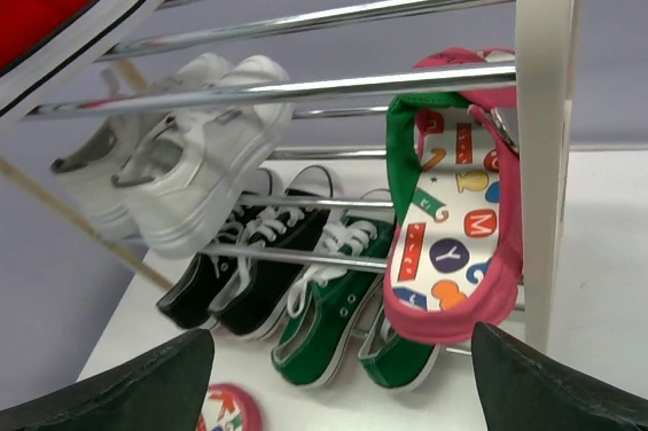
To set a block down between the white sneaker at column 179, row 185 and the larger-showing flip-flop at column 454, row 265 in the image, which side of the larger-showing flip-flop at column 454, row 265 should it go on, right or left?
Left.
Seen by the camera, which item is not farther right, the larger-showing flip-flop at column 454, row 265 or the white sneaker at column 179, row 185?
The white sneaker.
